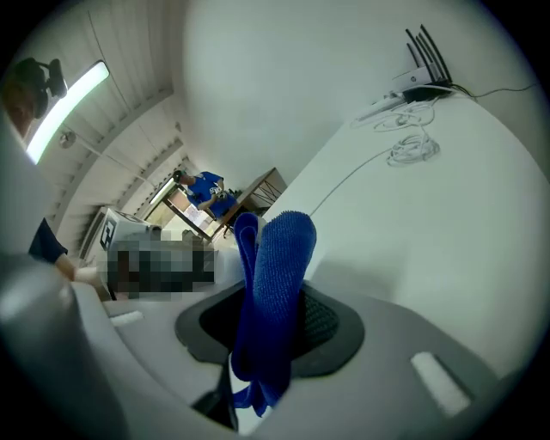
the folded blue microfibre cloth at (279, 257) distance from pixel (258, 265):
0.6 in
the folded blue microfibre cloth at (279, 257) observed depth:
3.0 in
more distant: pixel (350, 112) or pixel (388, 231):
pixel (350, 112)
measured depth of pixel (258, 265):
3.1 in
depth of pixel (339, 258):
5.6 in
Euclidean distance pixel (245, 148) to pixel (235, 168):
27.6 in
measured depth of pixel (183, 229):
168.5 in
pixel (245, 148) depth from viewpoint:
57.1 in
